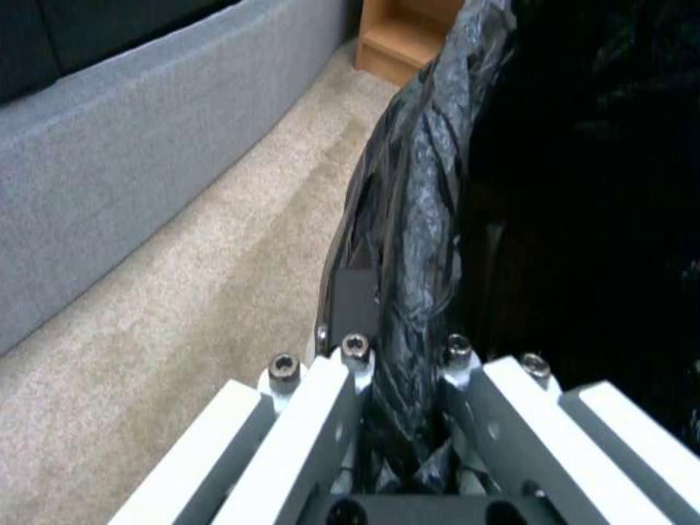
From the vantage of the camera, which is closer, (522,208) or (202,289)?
(522,208)

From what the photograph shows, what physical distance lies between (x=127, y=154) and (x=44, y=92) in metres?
0.088

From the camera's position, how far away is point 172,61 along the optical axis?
0.454 metres

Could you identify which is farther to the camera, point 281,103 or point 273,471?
point 281,103

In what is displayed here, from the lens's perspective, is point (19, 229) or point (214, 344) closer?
point (19, 229)

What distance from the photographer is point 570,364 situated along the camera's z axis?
0.254 metres

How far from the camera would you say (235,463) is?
74mm

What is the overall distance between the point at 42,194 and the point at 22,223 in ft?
0.090

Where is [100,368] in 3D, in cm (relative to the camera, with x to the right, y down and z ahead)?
(-28.2, 9.3, 40.1)

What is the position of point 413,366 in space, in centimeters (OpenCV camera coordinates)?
(1.7, 2.1, 9.3)

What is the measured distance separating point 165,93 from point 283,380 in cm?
46.0

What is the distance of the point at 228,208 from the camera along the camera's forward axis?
58.5 centimetres

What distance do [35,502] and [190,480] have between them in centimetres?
39.0

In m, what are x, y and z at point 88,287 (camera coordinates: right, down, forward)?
(-0.329, 0.027, 0.447)

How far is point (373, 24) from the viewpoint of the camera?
0.936 metres

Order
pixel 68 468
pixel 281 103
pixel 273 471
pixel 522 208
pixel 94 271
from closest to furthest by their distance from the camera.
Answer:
pixel 273 471, pixel 522 208, pixel 68 468, pixel 94 271, pixel 281 103

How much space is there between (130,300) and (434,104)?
0.469 meters

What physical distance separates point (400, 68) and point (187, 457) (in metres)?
0.957

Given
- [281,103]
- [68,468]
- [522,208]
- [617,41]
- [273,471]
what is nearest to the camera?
[273,471]

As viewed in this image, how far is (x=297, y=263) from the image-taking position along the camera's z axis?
550mm

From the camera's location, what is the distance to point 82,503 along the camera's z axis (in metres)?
0.330

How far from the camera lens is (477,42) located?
0.119 metres

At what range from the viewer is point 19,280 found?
36.9cm
